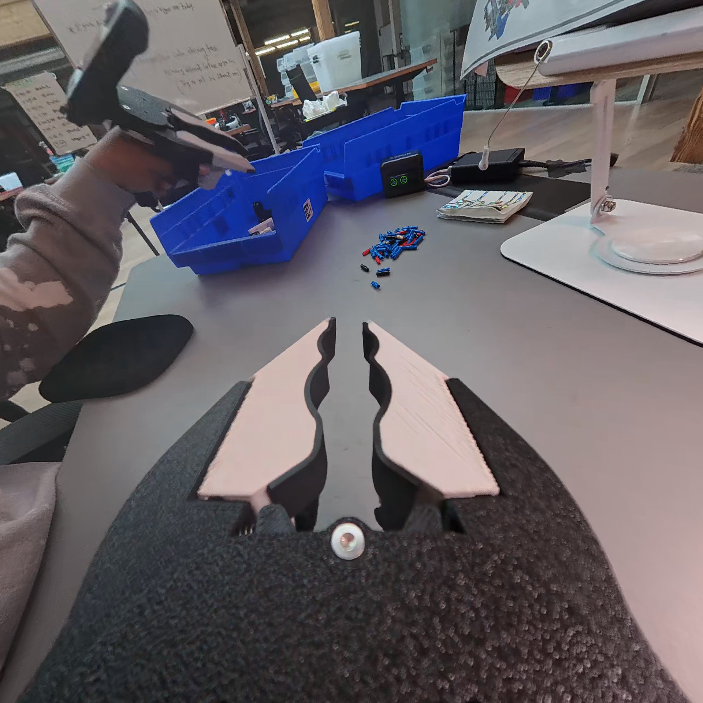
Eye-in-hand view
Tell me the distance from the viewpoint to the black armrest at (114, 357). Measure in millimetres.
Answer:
~347 mm
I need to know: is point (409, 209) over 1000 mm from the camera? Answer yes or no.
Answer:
No
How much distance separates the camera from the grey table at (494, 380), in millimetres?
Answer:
~221 mm
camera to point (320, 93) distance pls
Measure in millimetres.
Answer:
~3866 mm
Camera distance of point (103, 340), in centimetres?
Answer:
~38.3 cm
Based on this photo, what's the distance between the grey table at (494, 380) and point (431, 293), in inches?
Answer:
~5.0 in
